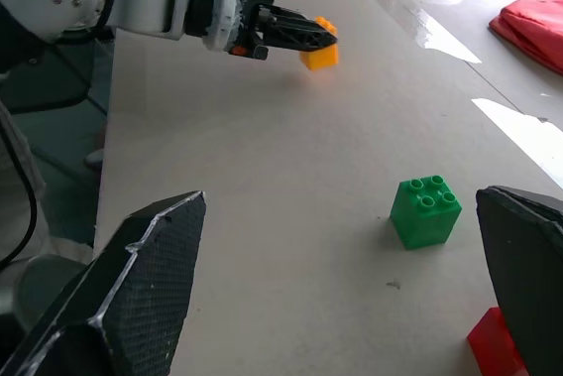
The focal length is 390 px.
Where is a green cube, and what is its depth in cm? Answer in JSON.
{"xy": [425, 210], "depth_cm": 24.7}
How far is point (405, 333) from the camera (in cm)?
22.5
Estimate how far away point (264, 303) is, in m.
0.23
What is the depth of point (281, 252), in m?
0.26
